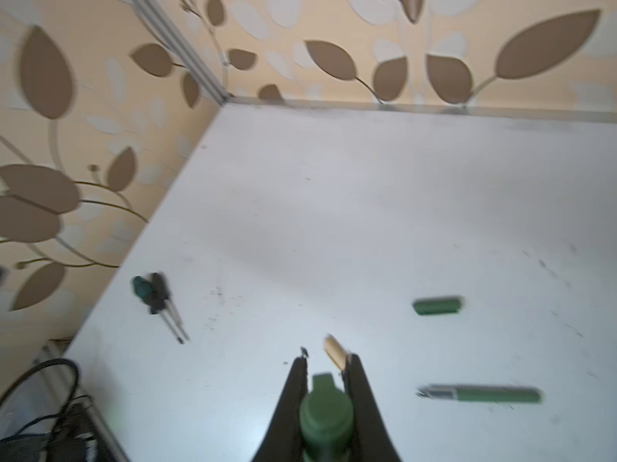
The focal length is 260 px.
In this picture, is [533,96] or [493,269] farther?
[533,96]

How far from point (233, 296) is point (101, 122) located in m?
0.504

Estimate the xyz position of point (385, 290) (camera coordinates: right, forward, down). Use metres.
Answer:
(0.112, 0.371, 0.080)

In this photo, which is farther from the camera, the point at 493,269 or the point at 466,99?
the point at 466,99

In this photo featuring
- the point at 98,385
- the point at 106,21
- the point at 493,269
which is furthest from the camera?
the point at 106,21

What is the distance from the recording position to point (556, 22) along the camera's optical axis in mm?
295

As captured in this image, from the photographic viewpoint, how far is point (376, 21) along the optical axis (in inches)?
15.72

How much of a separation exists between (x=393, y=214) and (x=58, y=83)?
704 mm

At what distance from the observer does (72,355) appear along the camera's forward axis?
0.604 meters

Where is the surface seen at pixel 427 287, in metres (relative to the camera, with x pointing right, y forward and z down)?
(0.164, 0.348, 0.073)

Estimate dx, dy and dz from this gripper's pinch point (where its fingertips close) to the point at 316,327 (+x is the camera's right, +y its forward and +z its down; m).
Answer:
(0.008, 0.299, 0.088)

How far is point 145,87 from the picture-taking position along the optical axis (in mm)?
667

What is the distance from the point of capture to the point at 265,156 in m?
0.598

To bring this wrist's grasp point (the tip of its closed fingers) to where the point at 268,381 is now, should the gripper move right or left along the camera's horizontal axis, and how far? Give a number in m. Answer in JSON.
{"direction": "left", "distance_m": 0.062}

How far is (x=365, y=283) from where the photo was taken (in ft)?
1.270

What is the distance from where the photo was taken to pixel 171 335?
509 millimetres

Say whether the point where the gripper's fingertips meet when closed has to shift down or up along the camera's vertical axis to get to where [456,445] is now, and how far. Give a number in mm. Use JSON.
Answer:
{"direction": "down", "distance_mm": 171}

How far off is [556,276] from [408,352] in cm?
19.6

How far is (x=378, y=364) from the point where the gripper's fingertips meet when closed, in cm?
28.4

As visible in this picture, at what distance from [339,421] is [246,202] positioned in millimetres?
529

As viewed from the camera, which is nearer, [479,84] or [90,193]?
[479,84]

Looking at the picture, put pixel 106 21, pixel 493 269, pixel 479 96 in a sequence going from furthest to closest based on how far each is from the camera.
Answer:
pixel 106 21, pixel 479 96, pixel 493 269

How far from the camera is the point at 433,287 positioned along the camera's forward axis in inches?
13.59

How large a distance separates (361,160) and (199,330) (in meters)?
0.415

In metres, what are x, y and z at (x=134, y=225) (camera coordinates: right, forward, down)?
(-0.469, 0.734, -0.014)

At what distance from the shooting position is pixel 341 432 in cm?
6.1

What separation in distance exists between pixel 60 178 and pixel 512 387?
863 mm
